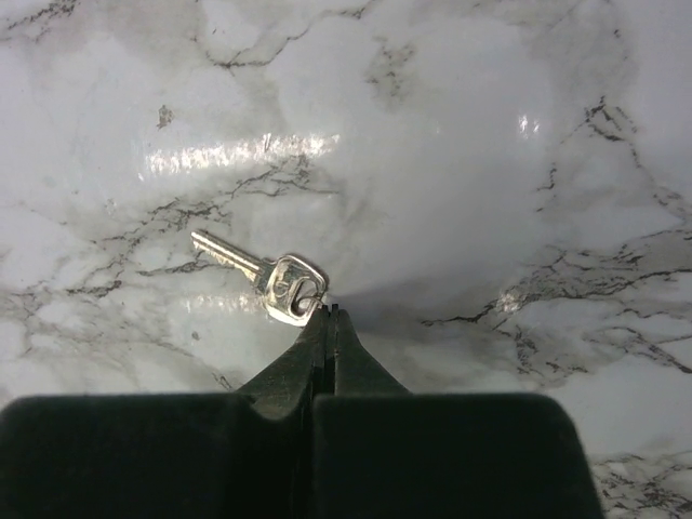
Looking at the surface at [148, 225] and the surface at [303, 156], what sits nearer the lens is the surface at [303, 156].
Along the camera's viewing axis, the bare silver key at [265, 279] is 155 millimetres out.
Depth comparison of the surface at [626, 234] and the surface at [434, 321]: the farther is the surface at [434, 321].
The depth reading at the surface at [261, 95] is 134 millimetres.
